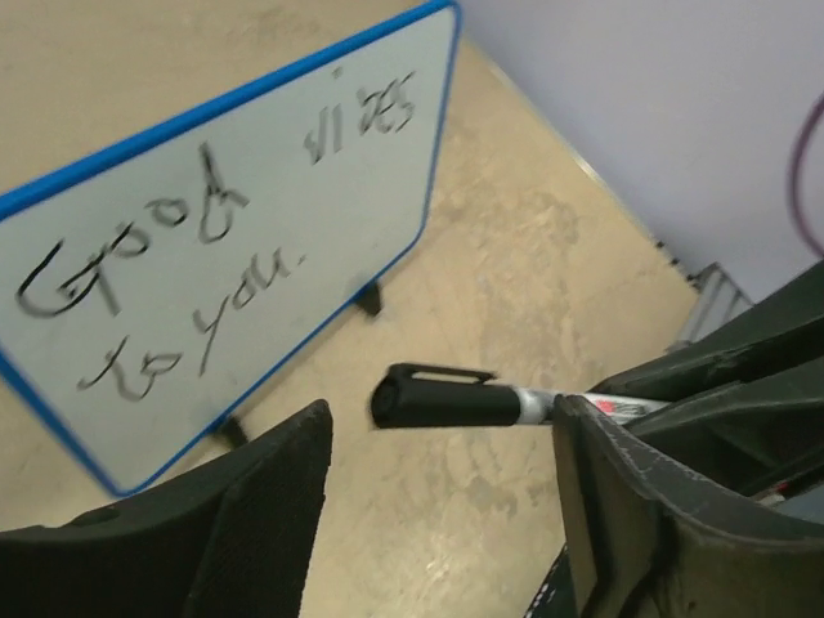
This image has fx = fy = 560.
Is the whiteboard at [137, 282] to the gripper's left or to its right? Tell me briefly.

To reach the whiteboard at [137, 282], the hand has to go left.

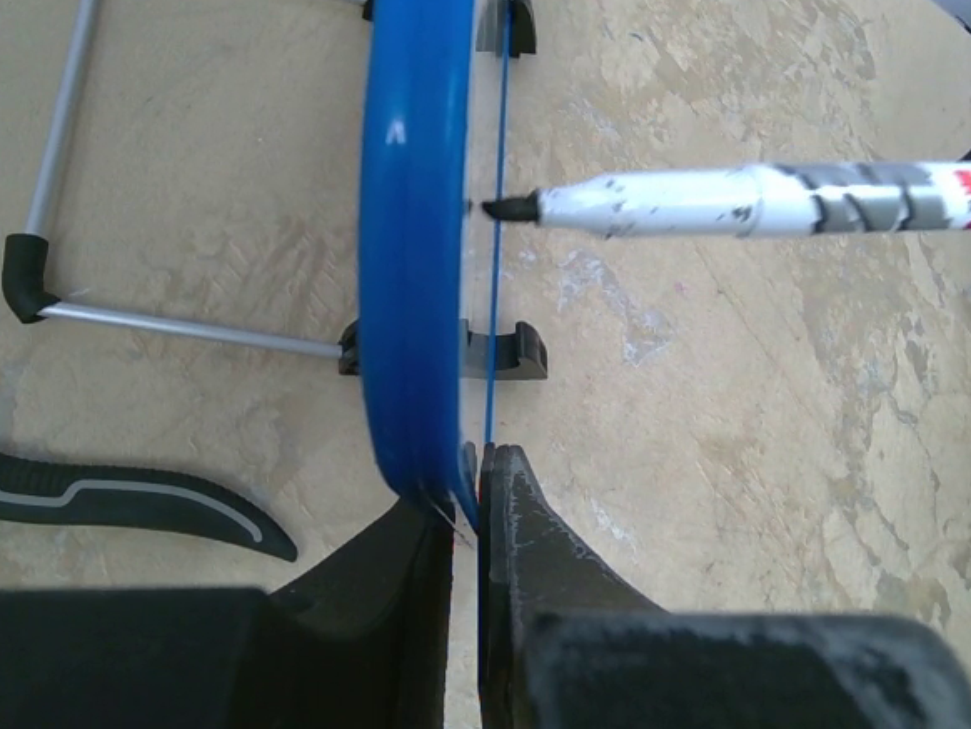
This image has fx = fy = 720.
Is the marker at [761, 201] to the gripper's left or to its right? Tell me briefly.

To reach the marker at [761, 201], the hand has to go right.

